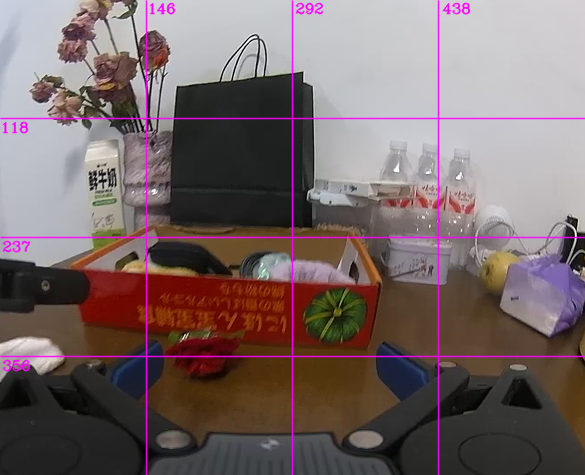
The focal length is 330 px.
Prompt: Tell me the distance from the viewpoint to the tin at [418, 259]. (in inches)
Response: approximately 19.1 inches

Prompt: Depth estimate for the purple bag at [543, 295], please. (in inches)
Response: approximately 12.7 inches

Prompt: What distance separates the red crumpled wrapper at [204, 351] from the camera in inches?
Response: approximately 9.4 inches

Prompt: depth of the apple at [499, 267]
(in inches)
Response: approximately 16.5 inches

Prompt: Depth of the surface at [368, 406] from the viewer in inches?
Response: approximately 8.8 inches

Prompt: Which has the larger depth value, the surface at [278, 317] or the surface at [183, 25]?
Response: the surface at [183, 25]

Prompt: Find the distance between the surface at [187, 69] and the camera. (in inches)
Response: approximately 25.0 inches

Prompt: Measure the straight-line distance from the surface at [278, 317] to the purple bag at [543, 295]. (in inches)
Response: approximately 13.3 inches

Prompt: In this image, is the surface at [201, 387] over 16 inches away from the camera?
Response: no

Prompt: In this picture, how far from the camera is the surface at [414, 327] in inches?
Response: approximately 13.7 inches

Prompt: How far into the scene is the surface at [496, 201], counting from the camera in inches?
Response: approximately 22.1 inches

